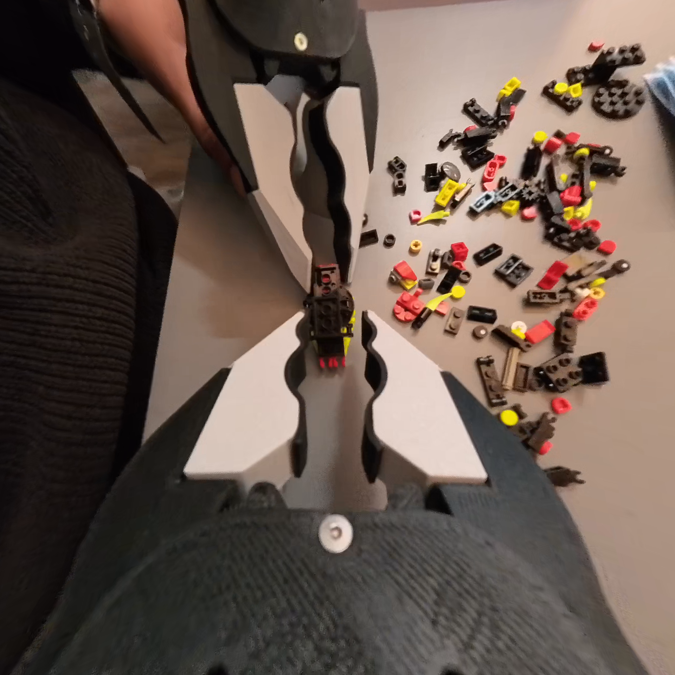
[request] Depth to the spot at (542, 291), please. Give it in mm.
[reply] 170 mm.
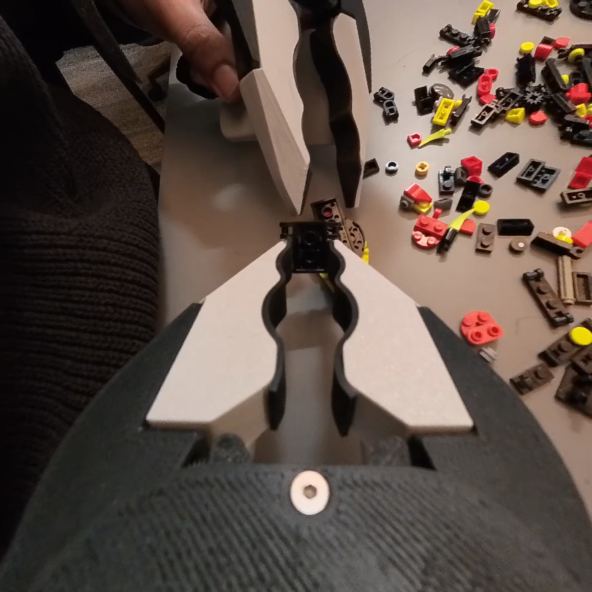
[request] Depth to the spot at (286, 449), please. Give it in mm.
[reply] 160 mm.
